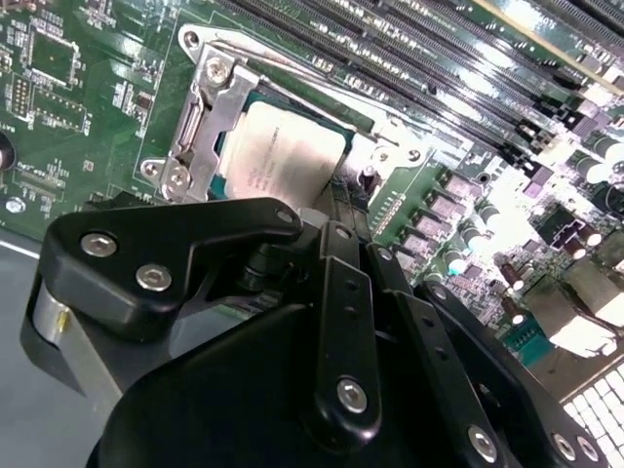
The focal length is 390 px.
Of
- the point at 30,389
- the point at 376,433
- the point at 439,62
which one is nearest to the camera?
the point at 376,433

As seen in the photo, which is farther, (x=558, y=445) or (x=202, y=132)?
(x=202, y=132)

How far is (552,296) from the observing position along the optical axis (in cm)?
17.7

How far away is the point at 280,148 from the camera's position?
0.149m

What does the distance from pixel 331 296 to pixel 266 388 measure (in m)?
0.025

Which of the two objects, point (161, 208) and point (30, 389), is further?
point (30, 389)

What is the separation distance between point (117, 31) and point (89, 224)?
9.7cm

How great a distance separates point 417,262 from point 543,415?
0.339 feet

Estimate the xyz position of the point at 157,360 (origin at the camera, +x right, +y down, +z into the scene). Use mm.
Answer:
(-27, 23, 69)

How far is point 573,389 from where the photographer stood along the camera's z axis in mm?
175

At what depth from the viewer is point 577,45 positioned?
0.433 feet

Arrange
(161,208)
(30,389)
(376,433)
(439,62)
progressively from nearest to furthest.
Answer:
(376,433)
(161,208)
(439,62)
(30,389)

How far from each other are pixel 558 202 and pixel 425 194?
0.189 feet

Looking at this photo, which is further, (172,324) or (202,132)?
(202,132)

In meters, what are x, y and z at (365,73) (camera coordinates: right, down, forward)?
(0.020, -0.057, 0.139)

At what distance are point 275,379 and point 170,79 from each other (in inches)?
4.83

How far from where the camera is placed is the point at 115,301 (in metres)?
0.066

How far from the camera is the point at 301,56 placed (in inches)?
5.40

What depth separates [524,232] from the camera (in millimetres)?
173

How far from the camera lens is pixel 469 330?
0.346 feet

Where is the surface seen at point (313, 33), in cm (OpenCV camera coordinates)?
(0.1, -6.8, 13.3)

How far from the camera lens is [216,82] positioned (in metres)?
0.139

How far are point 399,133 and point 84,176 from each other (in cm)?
13.5
